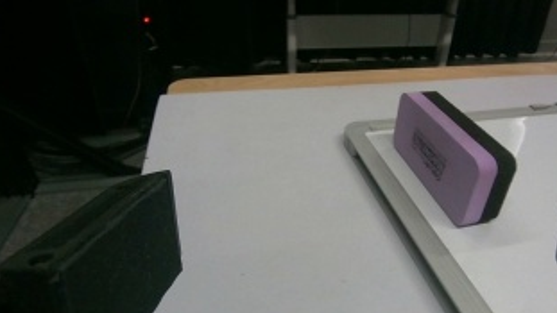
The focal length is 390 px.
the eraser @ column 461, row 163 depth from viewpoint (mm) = 238
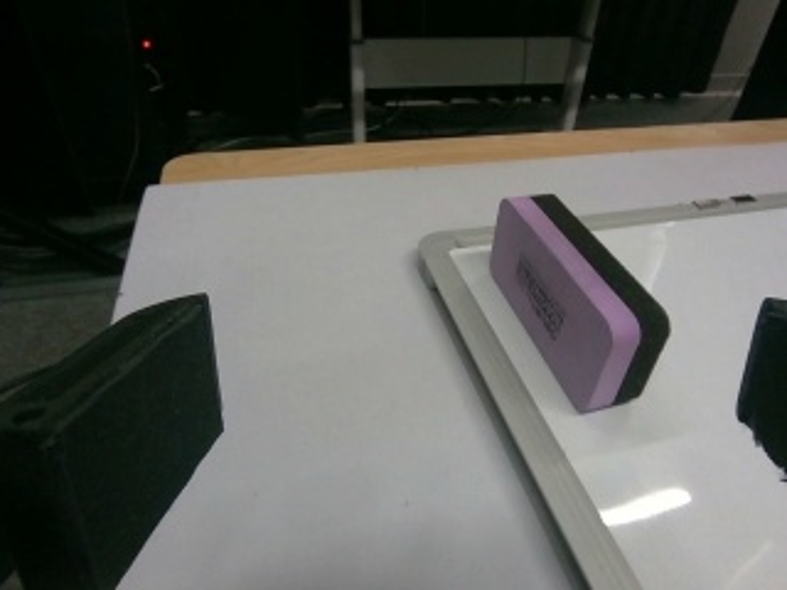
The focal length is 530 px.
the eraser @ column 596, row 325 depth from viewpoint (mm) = 209
